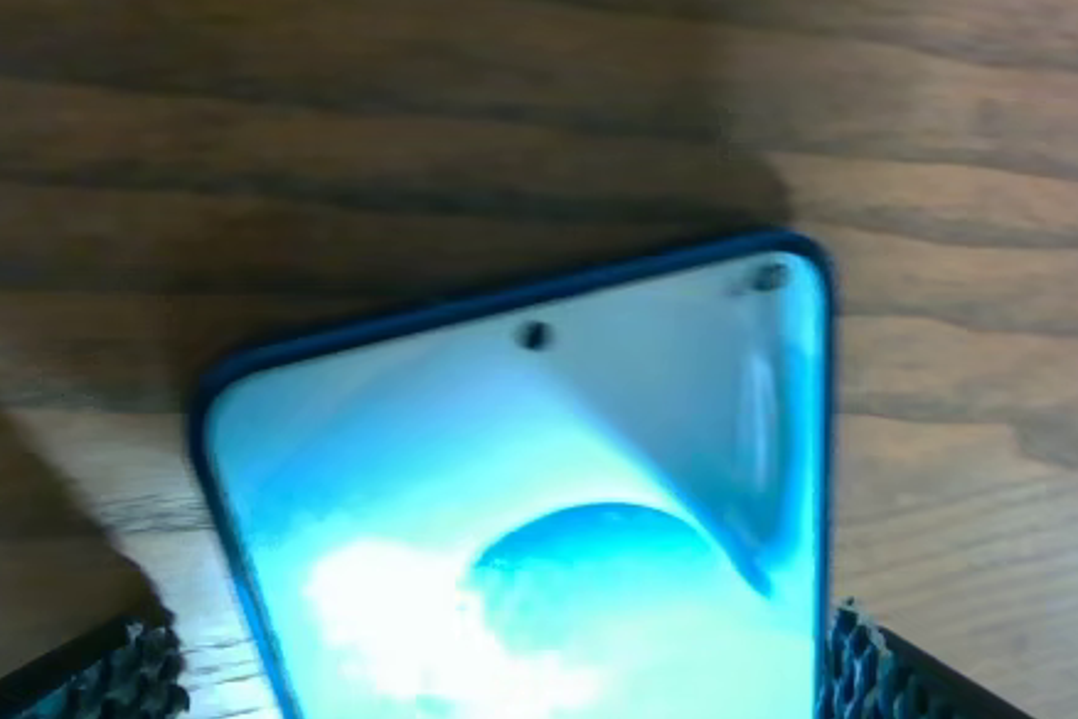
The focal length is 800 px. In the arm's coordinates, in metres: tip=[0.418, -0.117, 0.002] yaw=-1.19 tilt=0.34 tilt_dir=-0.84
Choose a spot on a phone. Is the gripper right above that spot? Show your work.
Phone: at (513, 469)
Spot straight below the gripper: (483, 646)
Error right in the image ≈ 0.003 m
Error up in the image ≈ 0.025 m
Image right, in the arm's axes = (cos(yaw), sin(yaw)) = (cos(-1.19), sin(-1.19)) = (0.372, -0.928)
Image up, in the arm's axes = (-sin(yaw), cos(yaw)) = (0.928, 0.372)
Move = error right × image right + error up × image up = 0.003 × (0.372, -0.928) + 0.025 × (0.928, 0.372) = (0.024, 0.007) m
Goal = tip + move = (0.418, -0.117) + (0.024, 0.007) = (0.442, -0.110) m
Distance to move = √(0.024² + 0.007²) = 0.025 m
Lined up (within 0.02 m)? 0.025 ≥ 0.02, so no
